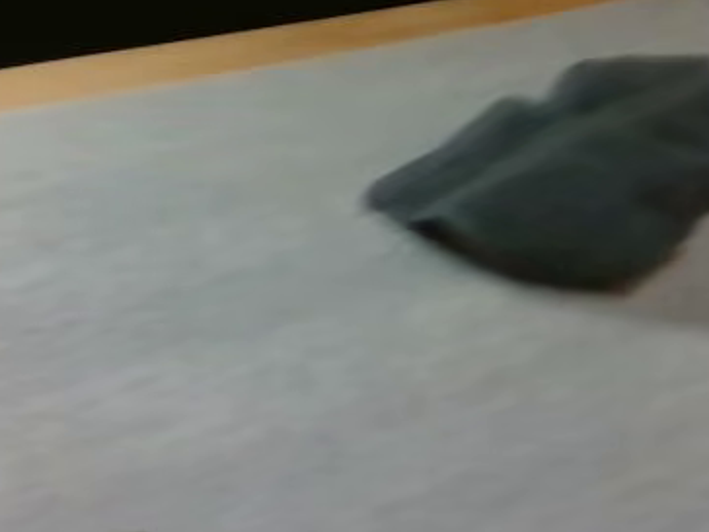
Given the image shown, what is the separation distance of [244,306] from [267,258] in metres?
0.041

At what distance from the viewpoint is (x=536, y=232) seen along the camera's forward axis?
592 millimetres

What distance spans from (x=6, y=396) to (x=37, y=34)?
1.369 feet

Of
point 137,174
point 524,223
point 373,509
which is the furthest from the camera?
point 137,174

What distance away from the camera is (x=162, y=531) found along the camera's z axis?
0.468 metres

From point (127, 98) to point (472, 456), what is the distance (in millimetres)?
354

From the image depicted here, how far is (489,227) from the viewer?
59.8 centimetres

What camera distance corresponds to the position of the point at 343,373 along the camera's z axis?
1.790 feet

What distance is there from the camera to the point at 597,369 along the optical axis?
1.817 ft

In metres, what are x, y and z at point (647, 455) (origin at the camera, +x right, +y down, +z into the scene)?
(0.128, 0.083, 0.508)

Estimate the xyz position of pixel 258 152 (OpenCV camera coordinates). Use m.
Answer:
(-0.055, -0.065, 0.698)

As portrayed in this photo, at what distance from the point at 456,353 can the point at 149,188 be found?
0.682 feet

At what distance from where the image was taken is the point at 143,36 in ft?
3.010

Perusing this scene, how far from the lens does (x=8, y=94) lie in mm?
740

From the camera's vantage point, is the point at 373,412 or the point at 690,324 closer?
the point at 373,412

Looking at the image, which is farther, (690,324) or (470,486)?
(690,324)

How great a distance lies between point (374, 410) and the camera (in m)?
0.527

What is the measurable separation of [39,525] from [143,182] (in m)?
0.246

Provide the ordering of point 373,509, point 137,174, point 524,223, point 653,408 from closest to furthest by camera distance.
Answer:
1. point 373,509
2. point 653,408
3. point 524,223
4. point 137,174

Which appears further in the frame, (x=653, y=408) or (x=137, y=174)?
(x=137, y=174)

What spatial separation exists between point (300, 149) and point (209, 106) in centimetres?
7.2

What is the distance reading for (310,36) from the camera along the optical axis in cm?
82.9

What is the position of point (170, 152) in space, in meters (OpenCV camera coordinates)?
(-0.104, -0.064, 0.694)
